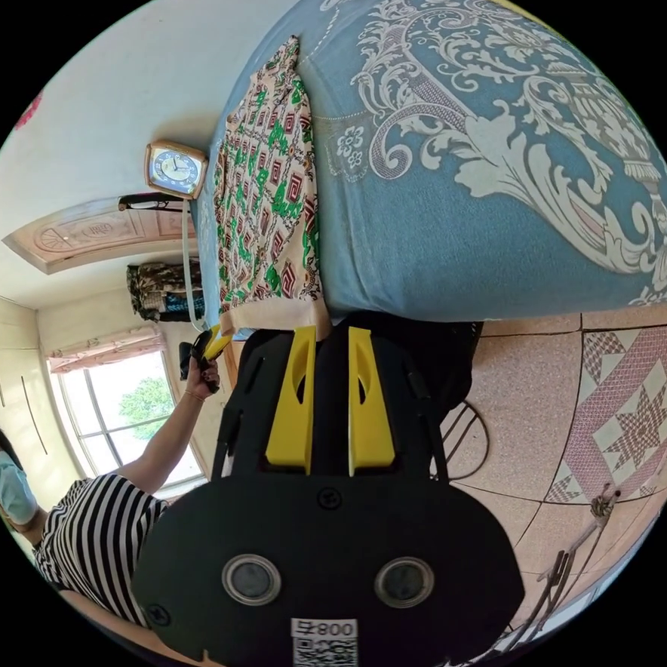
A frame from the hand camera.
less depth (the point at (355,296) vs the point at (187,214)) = The point at (355,296)
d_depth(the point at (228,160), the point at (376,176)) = 36.4 cm
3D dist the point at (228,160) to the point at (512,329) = 110.1 cm
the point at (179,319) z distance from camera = 262.5 cm
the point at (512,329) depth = 52.8 cm
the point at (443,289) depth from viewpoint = 15.8 cm
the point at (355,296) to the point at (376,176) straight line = 12.5 cm
